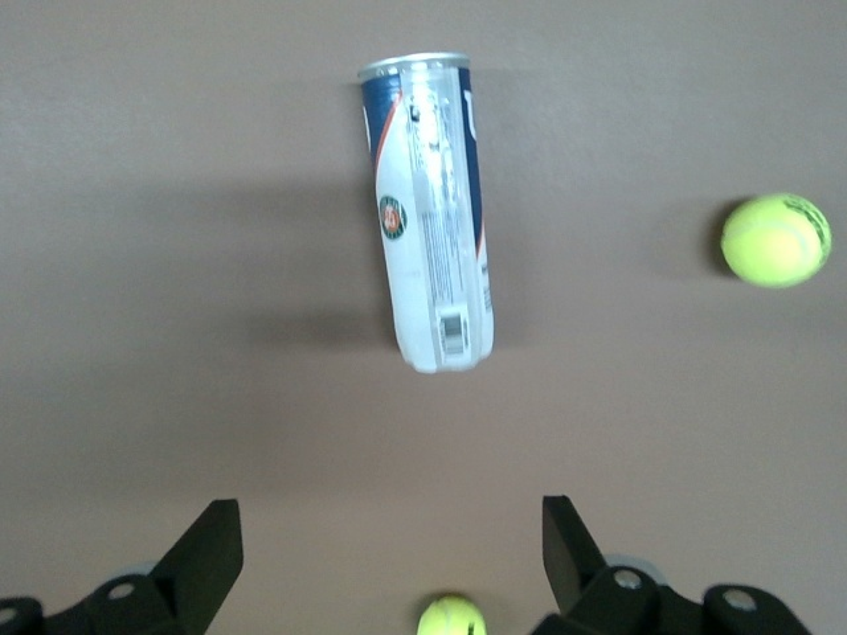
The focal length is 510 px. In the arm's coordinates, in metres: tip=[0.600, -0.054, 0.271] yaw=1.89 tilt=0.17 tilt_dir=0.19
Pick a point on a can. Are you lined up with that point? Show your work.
Can: pixel (418, 98)
Going straight down, the gripper lands at: (414, 323)
Offset right in the picture ~ 0.004 m
Offset up in the picture ~ 0.144 m
Picture right, in the arm's axes = (cos(yaw), sin(yaw)) = (cos(1.89), sin(1.89)) = (-0.314, 0.949)
Picture up, in the arm's axes = (-sin(yaw), cos(yaw)) = (-0.949, -0.314)
Move = offset right * picture right + offset up * picture up = 0.004 * (-0.314, 0.949) + 0.144 * (-0.949, -0.314) = (-0.138, -0.041) m
Goal = tip + move = (0.600, -0.054) + (-0.138, -0.041) = (0.462, -0.095) m
Length of the move = sqrt((-0.138)**2 + (-0.041)**2) = 0.144 m
Lined up (within 0.02 m)? 0.144 >= 0.02, so no
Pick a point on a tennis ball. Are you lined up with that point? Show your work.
Tennis ball: pixel (777, 237)
Going straight down, the gripper lands at: (414, 323)
Offset right in the picture ~ 0.250 m
Offset up in the picture ~ 0.058 m
Picture right, in the arm's axes = (cos(yaw), sin(yaw)) = (cos(1.89), sin(1.89)) = (-0.314, 0.949)
Picture up, in the arm's axes = (-sin(yaw), cos(yaw)) = (-0.949, -0.314)
Move = offset right * picture right + offset up * picture up = 0.250 * (-0.314, 0.949) + 0.058 * (-0.949, -0.314) = (-0.134, 0.219) m
Goal = tip + move = (0.600, -0.054) + (-0.134, 0.219) = (0.466, 0.165) m
Length of the move = sqrt((-0.134)**2 + 0.219**2) = 0.257 m
Lined up (within 0.02 m)? 0.257 >= 0.02, so no
